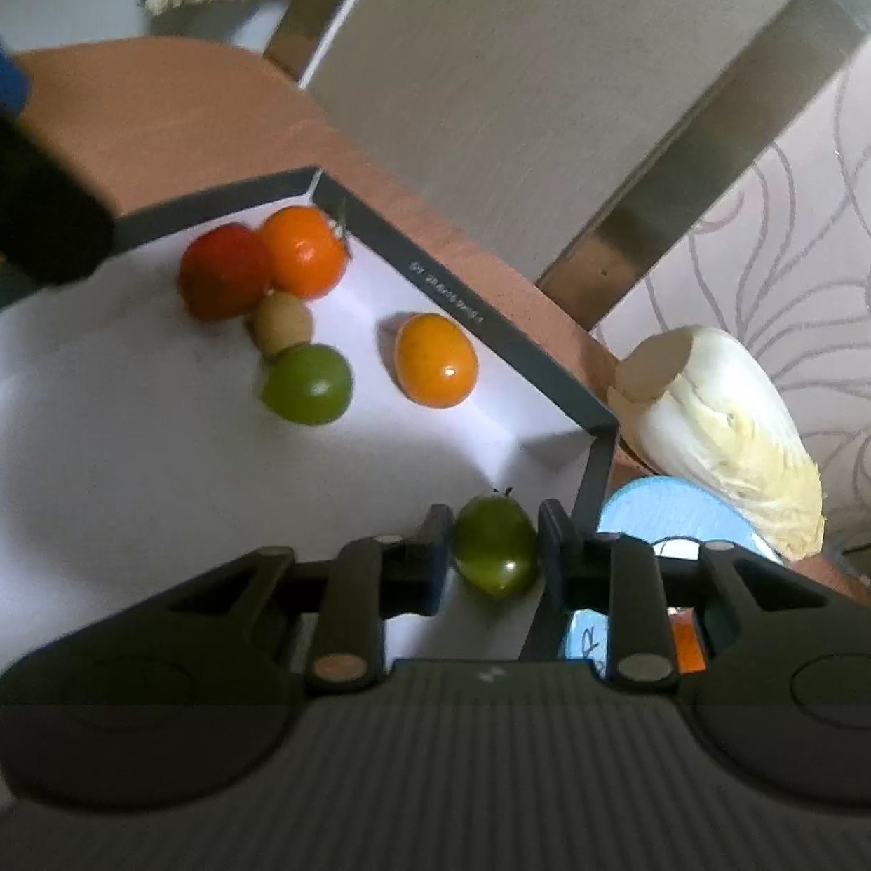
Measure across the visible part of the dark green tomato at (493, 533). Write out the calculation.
Actual span: about 2.9 cm
Edge pixels: (492, 494), (495, 600)
Apparent span = sqrt((495 - 492)^2 + (600 - 494)^2) = 106 px
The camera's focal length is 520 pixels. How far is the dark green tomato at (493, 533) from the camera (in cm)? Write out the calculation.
Distance = focal length * actual span / apparent span = 520 * 2.9 / 106 = 14.2 cm
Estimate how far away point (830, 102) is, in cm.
30.0
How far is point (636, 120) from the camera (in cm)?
32.4
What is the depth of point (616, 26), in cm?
29.5
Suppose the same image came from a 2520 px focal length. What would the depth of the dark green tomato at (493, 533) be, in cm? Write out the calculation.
Distance = focal length * actual span / apparent span = 2520 * 2.9 / 106 = 68.9 cm
